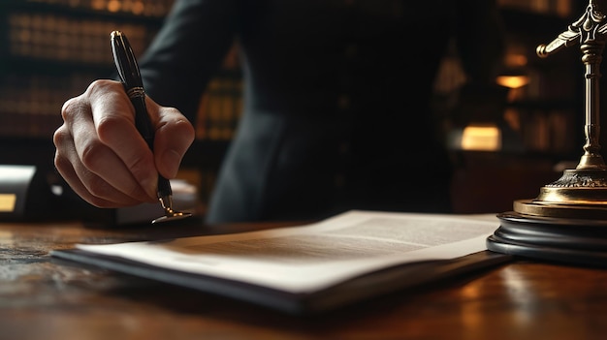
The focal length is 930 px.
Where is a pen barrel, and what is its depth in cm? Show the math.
Pixel: (146, 132)
Edges: (134, 89), (166, 196)
Span in the image = sqrt((166 - 134)^2 + (196 - 89)^2) = 112 px
True span: about 9.0 cm
Depth = focal length * true span / span in the image = 930 * 9.0 / 112 = 74.7 cm
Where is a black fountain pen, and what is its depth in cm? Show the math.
Pixel: (142, 112)
Edges: (116, 31), (173, 219)
Span in the image = sqrt((173 - 116)^2 + (219 - 31)^2) = 196 px
True span: about 16.0 cm
Depth = focal length * true span / span in the image = 930 * 16.0 / 196 = 75.9 cm
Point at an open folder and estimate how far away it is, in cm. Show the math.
Pixel: (311, 257)
Edges: (51, 253), (509, 257)
Span in the image = sqrt((509 - 51)^2 + (257 - 253)^2) = 458 px
True span: about 30.7 cm
Depth = focal length * true span / span in the image = 930 * 30.7 / 458 = 62.3 cm
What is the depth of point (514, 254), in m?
0.691
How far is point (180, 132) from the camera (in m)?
0.742
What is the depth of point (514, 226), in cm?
69.4
